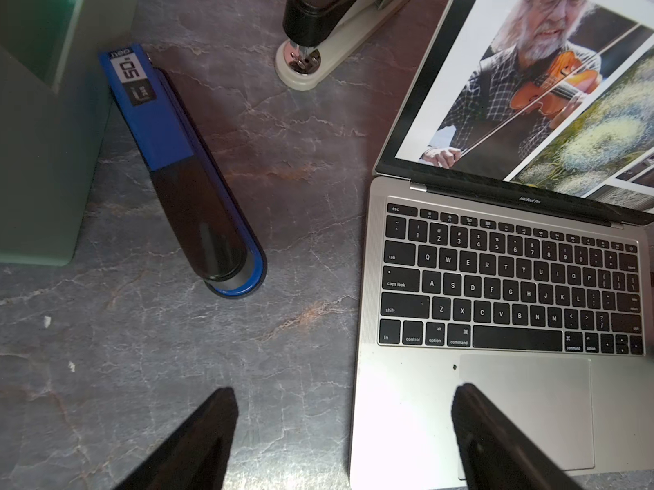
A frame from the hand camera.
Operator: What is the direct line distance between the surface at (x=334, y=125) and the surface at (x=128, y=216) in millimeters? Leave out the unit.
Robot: 157
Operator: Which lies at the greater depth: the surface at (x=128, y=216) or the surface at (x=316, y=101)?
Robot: surface at (x=316, y=101)
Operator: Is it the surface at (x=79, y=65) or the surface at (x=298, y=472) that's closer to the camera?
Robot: surface at (x=79, y=65)
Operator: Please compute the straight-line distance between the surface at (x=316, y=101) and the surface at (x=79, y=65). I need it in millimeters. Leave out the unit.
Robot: 142
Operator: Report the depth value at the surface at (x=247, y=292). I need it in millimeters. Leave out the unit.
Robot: 190
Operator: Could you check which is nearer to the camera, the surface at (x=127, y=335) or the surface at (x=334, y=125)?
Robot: surface at (x=127, y=335)
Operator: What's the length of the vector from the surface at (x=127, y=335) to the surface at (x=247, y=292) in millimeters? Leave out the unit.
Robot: 75
